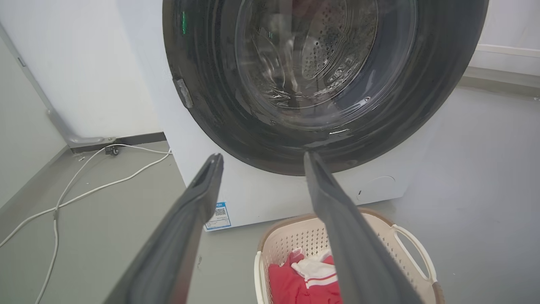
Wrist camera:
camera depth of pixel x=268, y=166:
44 centimetres
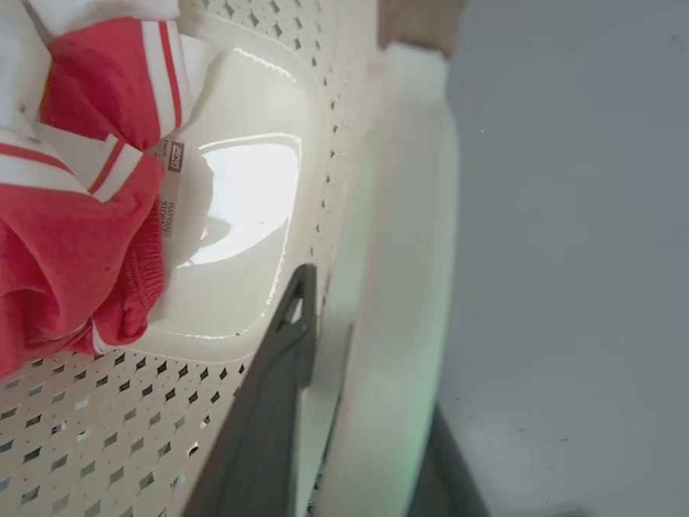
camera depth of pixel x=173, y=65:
19 centimetres
